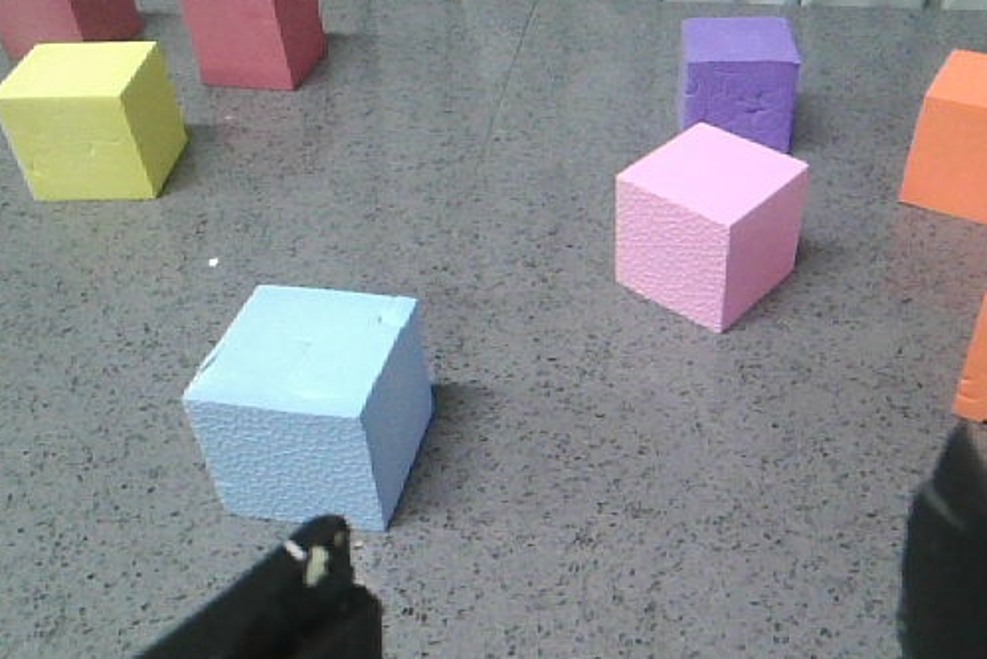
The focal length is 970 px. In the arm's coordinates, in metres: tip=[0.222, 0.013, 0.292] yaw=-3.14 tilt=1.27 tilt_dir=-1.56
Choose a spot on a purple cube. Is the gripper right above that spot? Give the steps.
Purple cube: at (740, 62)
Where the gripper would land: below the image
Offset right in the image ≈ 0.058 m
Offset up in the image ≈ 0.410 m
Image right, in the arm's axes = (cos(yaw), sin(yaw)) = (cos(-3.14), sin(-3.14)) = (-1.000, -0.002)
Image up, in the arm's axes = (-sin(yaw), cos(yaw)) = (0.002, -1.000)
Move = offset right × image right + offset up × image up = 0.058 × (-1.000, -0.002) + 0.410 × (0.002, -1.000) = (-0.057, -0.410) m
Goal = tip + move = (0.222, 0.013) + (-0.057, -0.410) = (0.165, -0.397) m
Distance to move = √((-0.057)² + (-0.410)²) = 0.414 m
Lined up (within 0.02 m)? 0.414 ≥ 0.02, so no
